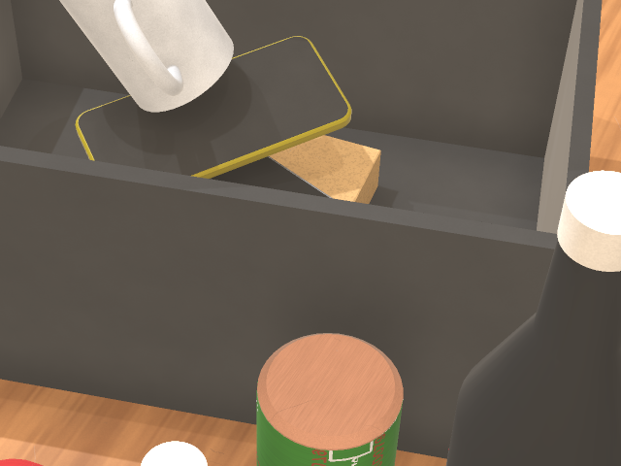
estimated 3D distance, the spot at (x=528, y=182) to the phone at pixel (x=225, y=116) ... 21.0 centimeters
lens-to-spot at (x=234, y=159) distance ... 78.8 centimeters
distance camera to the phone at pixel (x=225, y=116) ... 80.5 centimeters
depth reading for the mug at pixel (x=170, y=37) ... 75.6 centimeters
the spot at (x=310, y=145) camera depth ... 85.5 centimeters
